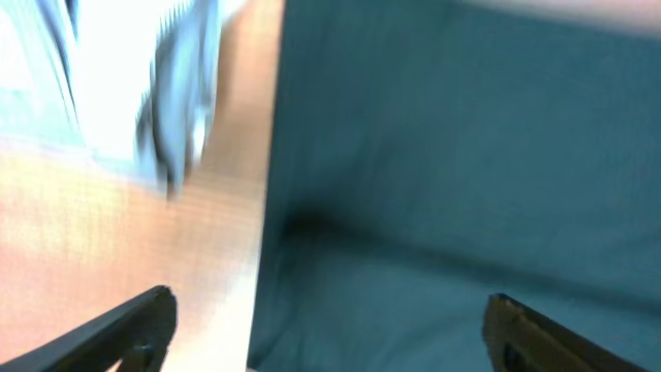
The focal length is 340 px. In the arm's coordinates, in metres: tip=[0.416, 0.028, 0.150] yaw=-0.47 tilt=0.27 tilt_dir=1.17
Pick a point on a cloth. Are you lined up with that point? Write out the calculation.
Cloth: at (465, 176)
Going straight down, the gripper lands at: (334, 193)
Error right in the picture ≈ 0.095 m
Error up in the picture ≈ 0.014 m
Picture right, in the arm's axes = (cos(yaw), sin(yaw)) = (cos(-0.47), sin(-0.47)) = (0.892, -0.453)
Picture up, in the arm's axes = (-sin(yaw), cos(yaw)) = (0.453, 0.892)
Move = error right × picture right + error up × picture up = 0.095 × (0.892, -0.453) + 0.014 × (0.453, 0.892) = (0.091, -0.031) m
Goal = tip + move = (0.416, 0.028) + (0.091, -0.031) = (0.507, -0.003) m
Length of the move = √(0.091² + (-0.031)²) = 0.096 m
Lined up (within 0.02 m)? 0.096 ≥ 0.02, so no
